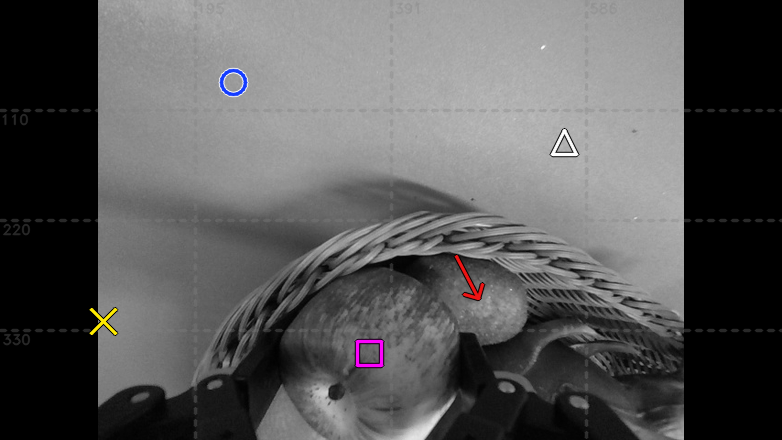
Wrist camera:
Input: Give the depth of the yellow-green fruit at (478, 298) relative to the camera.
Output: Approximately 16.8 centimetres
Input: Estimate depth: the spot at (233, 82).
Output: Approximately 18.0 centimetres
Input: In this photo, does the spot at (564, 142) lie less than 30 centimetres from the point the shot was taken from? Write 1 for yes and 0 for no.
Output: 1
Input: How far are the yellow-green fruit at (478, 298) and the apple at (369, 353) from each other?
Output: Approximately 7.0 centimetres
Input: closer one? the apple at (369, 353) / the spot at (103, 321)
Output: The apple at (369, 353)
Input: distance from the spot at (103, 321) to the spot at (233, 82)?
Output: Approximately 16.2 centimetres
